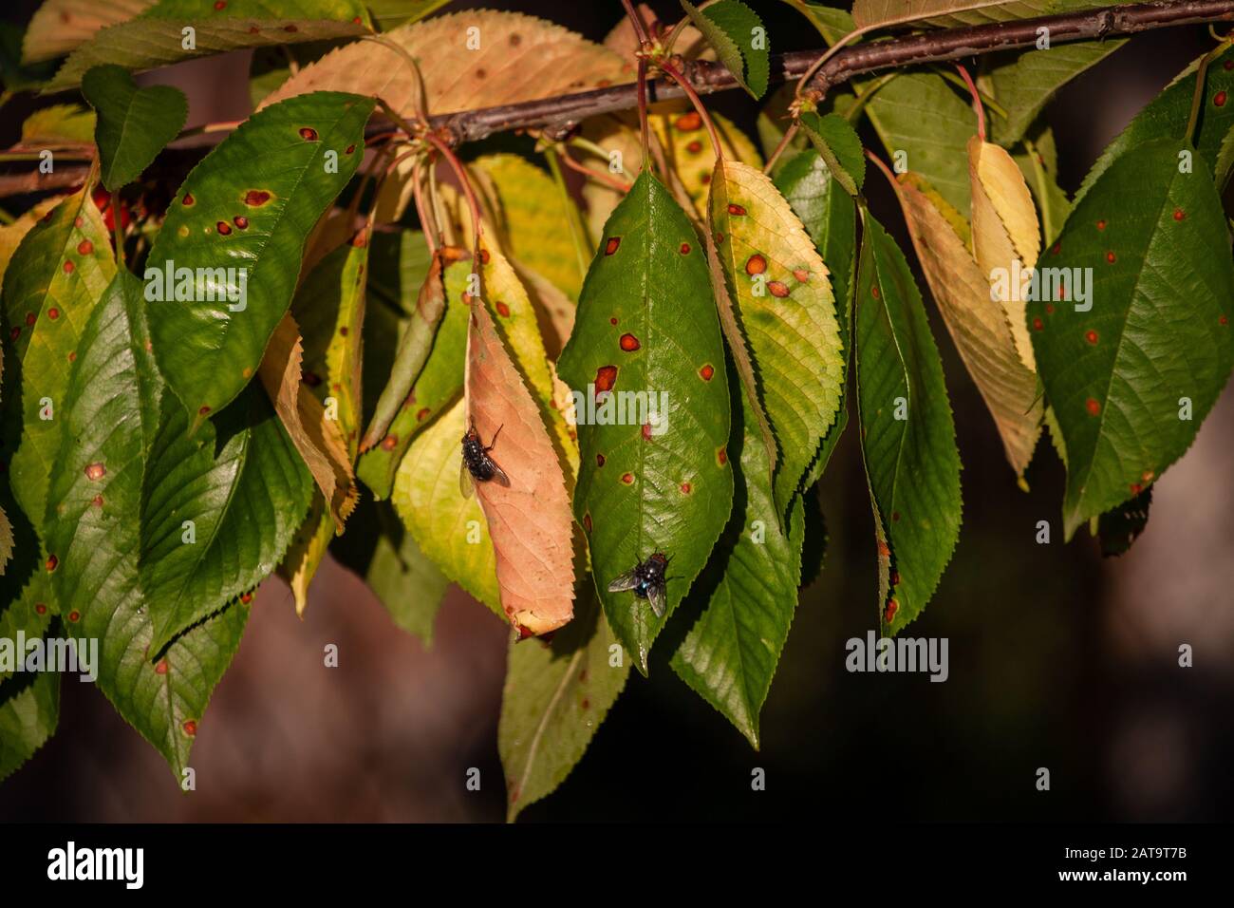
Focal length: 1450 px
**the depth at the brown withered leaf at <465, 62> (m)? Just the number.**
0.288

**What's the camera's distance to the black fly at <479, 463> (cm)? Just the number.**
24.9

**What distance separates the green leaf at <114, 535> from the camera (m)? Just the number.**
0.260

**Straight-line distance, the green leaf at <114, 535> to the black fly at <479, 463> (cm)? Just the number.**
6.9

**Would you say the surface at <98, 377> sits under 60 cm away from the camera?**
yes

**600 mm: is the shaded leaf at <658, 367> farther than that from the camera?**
no

